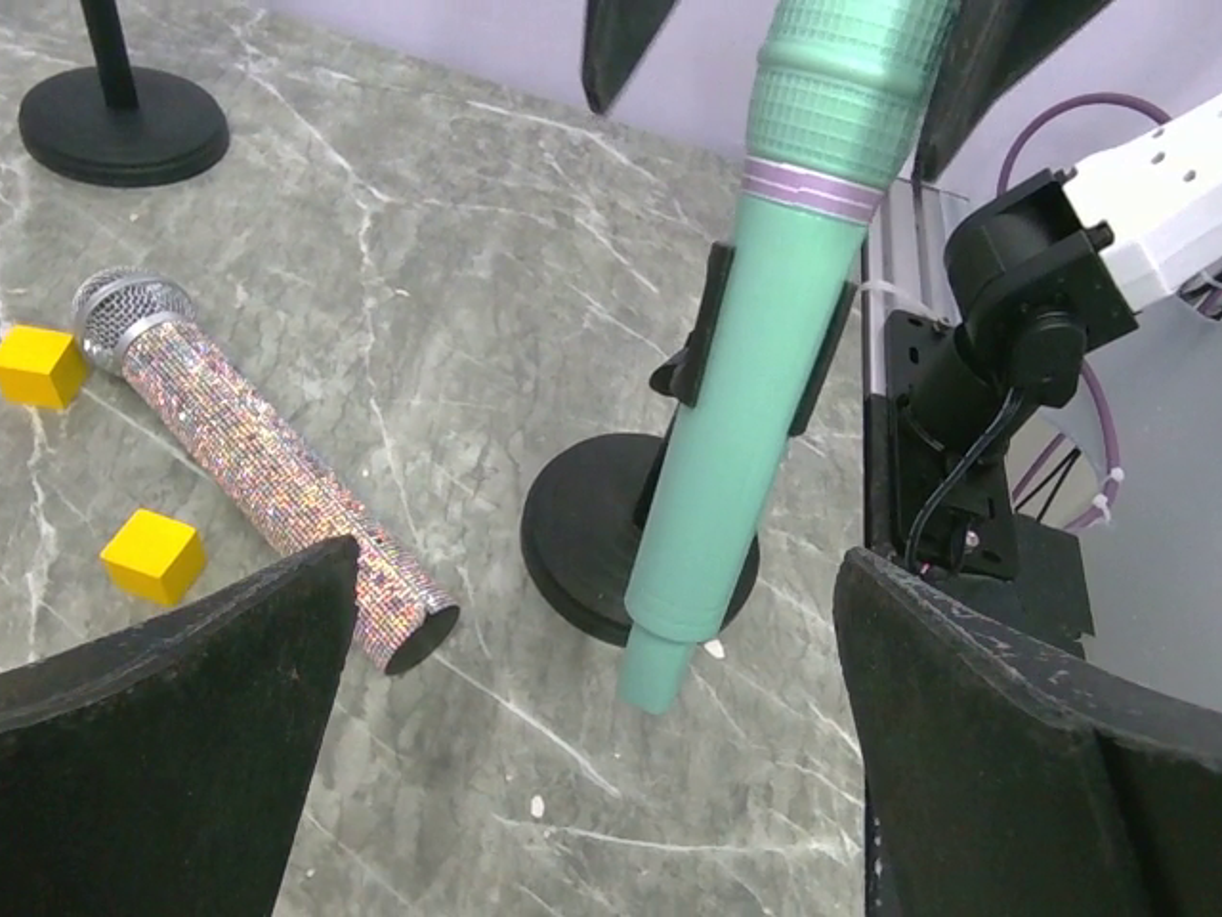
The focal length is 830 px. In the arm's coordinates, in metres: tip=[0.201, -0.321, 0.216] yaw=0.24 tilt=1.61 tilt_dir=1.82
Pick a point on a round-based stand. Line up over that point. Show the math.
Round-based stand: pixel (579, 533)
Spot straight below the gripper: (496, 873)
Gap right in the image ≈ 0.021 m
Gap up in the image ≈ 0.142 m
Image right, in the arm's axes = (cos(yaw), sin(yaw)) = (cos(0.24), sin(0.24)) = (0.971, 0.238)
Image up, in the arm's axes = (-sin(yaw), cos(yaw)) = (-0.238, 0.971)
Move = gap right · image right + gap up · image up = 0.021 · (0.971, 0.238) + 0.142 · (-0.238, 0.971) = (-0.013, 0.143) m
New position = tip + move = (0.201, -0.321) + (-0.013, 0.143) = (0.188, -0.178) m
Length of the move = √((-0.013)² + 0.143²) = 0.144 m
Lined up already (within 0.02 m)? 0.144 ≥ 0.02, so no
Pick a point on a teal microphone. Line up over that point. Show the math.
Teal microphone: pixel (850, 56)
Spot straight below the gripper: (496, 873)
Gap right in the image ≈ 0.045 m
Gap up in the image ≈ 0.105 m
Image right, in the arm's axes = (cos(yaw), sin(yaw)) = (cos(0.24), sin(0.24)) = (0.971, 0.238)
Image up, in the arm's axes = (-sin(yaw), cos(yaw)) = (-0.238, 0.971)
Move = gap right · image right + gap up · image up = 0.045 · (0.971, 0.238) + 0.105 · (-0.238, 0.971) = (0.019, 0.113) m
New position = tip + move = (0.201, -0.321) + (0.019, 0.113) = (0.220, -0.208) m
Length of the move = √(0.019² + 0.113²) = 0.115 m
Lined up already (within 0.02 m)? 0.115 ≥ 0.02, so no
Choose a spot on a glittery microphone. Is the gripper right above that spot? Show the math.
Glittery microphone: pixel (142, 339)
Spot straight below the gripper: (496, 873)
Gap right in the image ≈ -0.178 m
Gap up in the image ≈ 0.188 m
Image right, in the arm's axes = (cos(yaw), sin(yaw)) = (cos(0.24), sin(0.24)) = (0.971, 0.238)
Image up, in the arm's axes = (-sin(yaw), cos(yaw)) = (-0.238, 0.971)
Move = gap right · image right + gap up · image up = -0.178 · (0.971, 0.238) + 0.188 · (-0.238, 0.971) = (-0.218, 0.140) m
New position = tip + move = (0.201, -0.321) + (-0.218, 0.140) = (-0.017, -0.181) m
Length of the move = √((-0.218)² + 0.140²) = 0.259 m
Lined up (within 0.02 m)? 0.259 ≥ 0.02, so no
